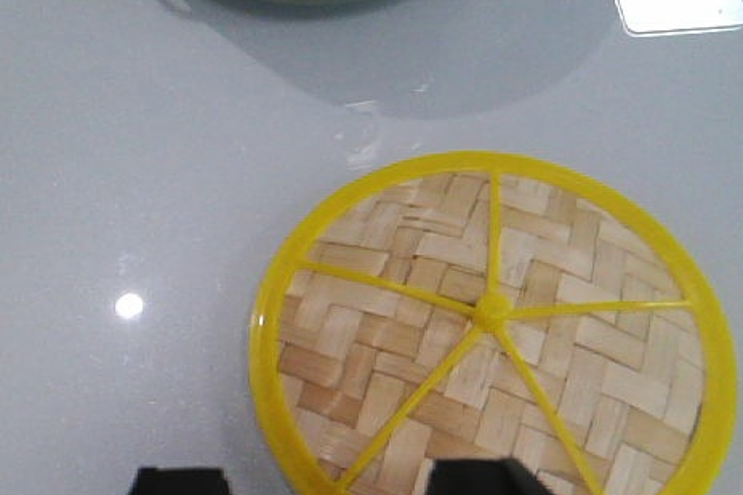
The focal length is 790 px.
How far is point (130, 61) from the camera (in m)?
0.488
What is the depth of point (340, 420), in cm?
34.6
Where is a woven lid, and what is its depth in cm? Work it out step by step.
Position in the image: (471, 303)
Opposite edges: (252, 380), (727, 336)
Apparent span = sqrt((727 - 252)^2 + (380 - 336)^2) = 477 px
Physical span: about 21.8 cm
Distance = focal length * physical span / apparent span = 790 * 21.8 / 477 = 36.1 cm
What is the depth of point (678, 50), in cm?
47.0
